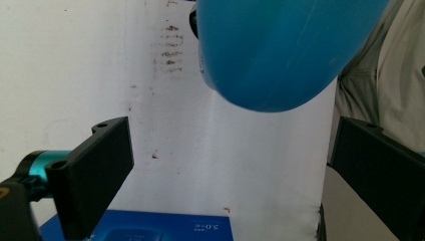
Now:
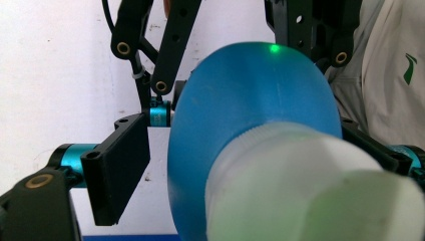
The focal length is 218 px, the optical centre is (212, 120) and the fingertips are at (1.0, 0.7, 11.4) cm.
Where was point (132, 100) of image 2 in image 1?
[145, 76]
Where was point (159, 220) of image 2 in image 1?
[164, 199]
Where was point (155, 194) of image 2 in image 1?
[162, 172]
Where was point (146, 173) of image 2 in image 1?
[154, 150]
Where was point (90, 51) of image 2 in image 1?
[106, 23]
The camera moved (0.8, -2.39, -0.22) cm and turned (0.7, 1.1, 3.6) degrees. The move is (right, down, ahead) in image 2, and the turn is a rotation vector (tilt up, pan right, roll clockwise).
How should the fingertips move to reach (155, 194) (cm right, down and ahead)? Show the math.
In image 1: (162, 172)
Lens distortion: small
Without the rotation = (162, 172) rotated by (-0.7, -1.1, -3.6) degrees = (161, 178)
Disparity in y = 178 - 194 = -16 px
Pixels from centre = 178 - 120 = 58 px
Depth = (focal length * move down - pixels from centre * move ahead) / disparity = (218 * (-2.39) - 58 * (-0.22)) / (-16) = (-521.02 - (-12.76)) / (-16) = -508.26 / (-16) = 31.8 cm
Right of the camera = (x - centre x) * depth / focal length = (155 - 212) * 31.8 / 218 = -8.3 cm
Down from the camera = (y - centre y) * depth / focal length = (194 - 120) * 31.8 / 218 = 10.8 cm
Offset = (right, down, depth) - fingertips = (-8.3, 10.8, 31.8) - (1.0, 0.7, 11.4) = (-9.3, 10.1, 20.4) cm
Is that point where the fingertips would close? no
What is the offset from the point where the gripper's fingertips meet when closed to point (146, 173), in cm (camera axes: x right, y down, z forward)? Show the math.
In image 1: (154, 150)
Lens distortion: small
Without the rotation = (154, 150) rotated by (-0.7, -1.1, -3.6) degrees = (151, 157)
Disparity in y = 157 - 173 = -16 px
Pixels from centre = 157 - 120 = 37 px
Depth = (focal length * move down - pixels from centre * move ahead) / disparity = (218 * (-2.39) - 37 * (-0.22)) / (-16) = (-521.02 - (-8.14)) / (-16) = -512.88 / (-16) = 32.1 cm
Right of the camera = (x - centre x) * depth / focal length = (146 - 212) * 32.1 / 218 = -9.7 cm
Down from the camera = (y - centre y) * depth / focal length = (173 - 120) * 32.1 / 218 = 7.8 cm
Offset = (right, down, depth) - fingertips = (-9.7, 7.8, 32.1) - (1.0, 0.7, 11.4) = (-10.7, 7.1, 20.7) cm
Is that point where the fingertips would close? no
